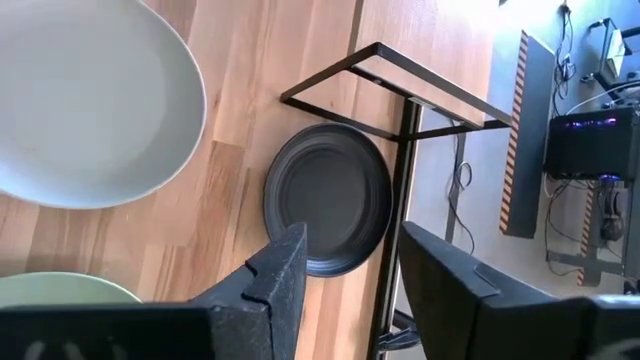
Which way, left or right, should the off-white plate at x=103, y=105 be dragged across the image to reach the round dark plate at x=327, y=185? right
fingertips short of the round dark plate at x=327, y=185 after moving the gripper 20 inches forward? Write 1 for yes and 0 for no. 0
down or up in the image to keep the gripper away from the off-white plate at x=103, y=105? down
